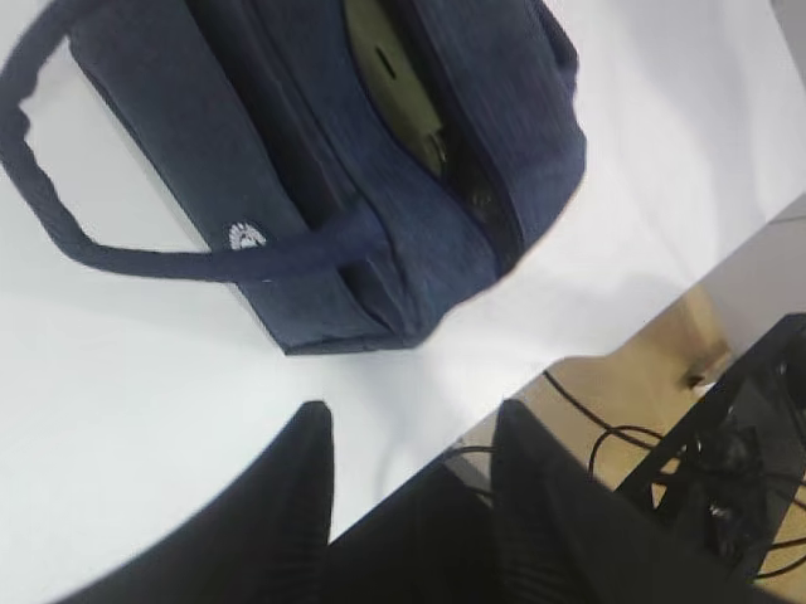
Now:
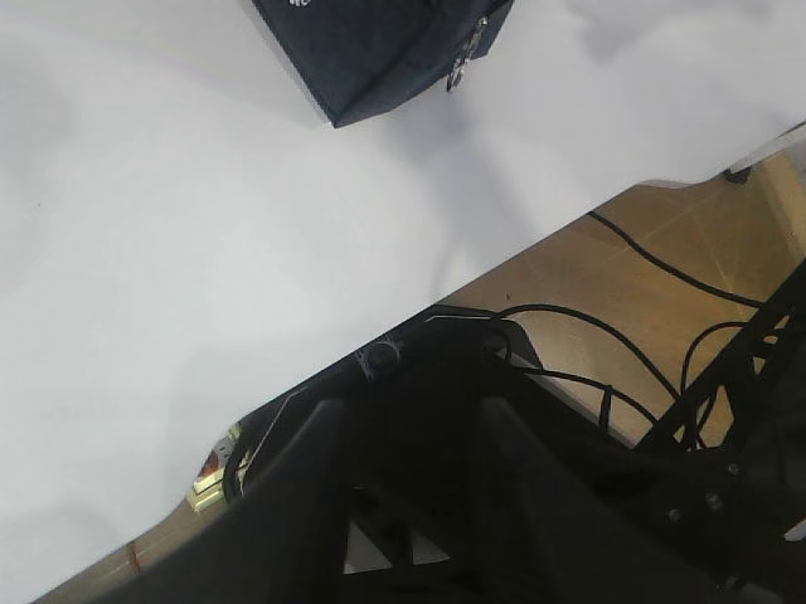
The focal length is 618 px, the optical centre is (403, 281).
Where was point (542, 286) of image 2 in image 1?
hidden
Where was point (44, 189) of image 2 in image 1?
out of view
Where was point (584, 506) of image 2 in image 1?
on the gripper
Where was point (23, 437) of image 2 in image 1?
out of view
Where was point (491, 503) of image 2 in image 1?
on the gripper
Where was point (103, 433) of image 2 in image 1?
out of view
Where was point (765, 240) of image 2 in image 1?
hidden
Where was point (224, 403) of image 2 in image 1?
out of view
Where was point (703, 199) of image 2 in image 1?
hidden
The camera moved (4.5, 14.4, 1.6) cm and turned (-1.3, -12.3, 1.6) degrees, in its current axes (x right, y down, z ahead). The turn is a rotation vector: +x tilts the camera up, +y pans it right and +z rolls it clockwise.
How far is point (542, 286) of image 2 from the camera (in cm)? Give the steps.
In image 1: hidden, so can't triangulate
Depth by eye ≈ 131.4 cm
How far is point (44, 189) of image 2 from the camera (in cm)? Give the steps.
In image 1: out of view, so can't triangulate
Depth by eye ≈ 31.0 cm
